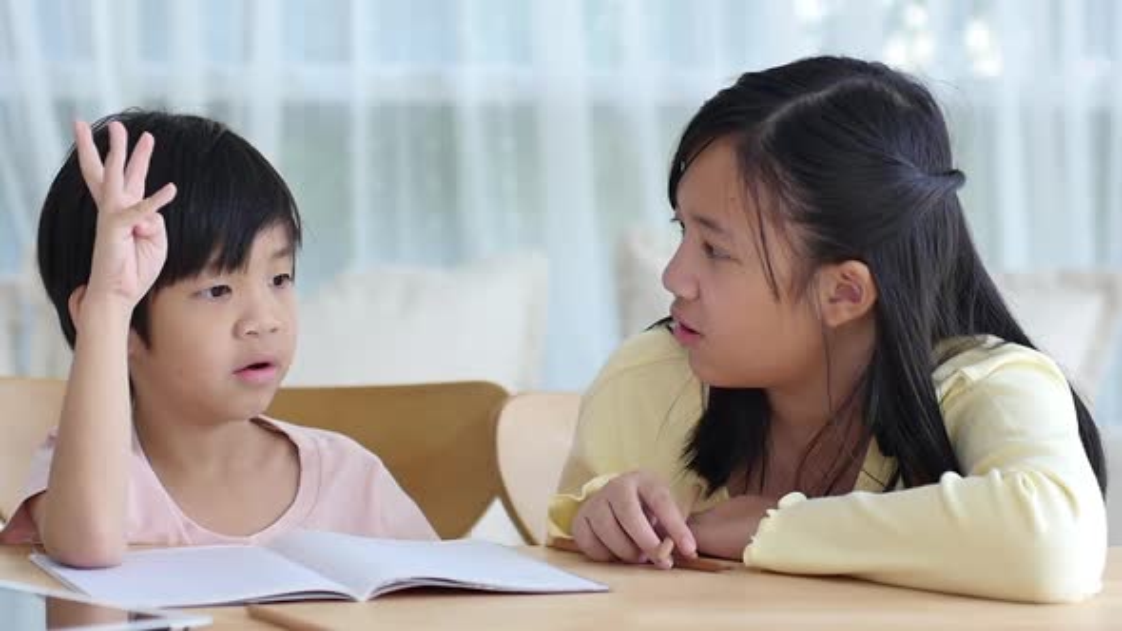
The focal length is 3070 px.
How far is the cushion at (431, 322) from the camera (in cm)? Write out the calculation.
Opposite edges: (301, 314), (545, 320)
Real size ≈ 22.3 cm
Size in pixels = √((545 - 301)² + (320 - 314)²) = 244 px
Depth = focal length · real size / size in pixels = 3070 · 22.3 / 244 = 280.6 cm
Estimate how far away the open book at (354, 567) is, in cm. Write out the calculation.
Opposite edges: (61, 581), (550, 563)
Real size ≈ 24.3 cm
Size in pixels = √((550 - 61)² + (581 - 563)²) = 489 px
Depth = focal length · real size / size in pixels = 3070 · 24.3 / 489 = 152.6 cm
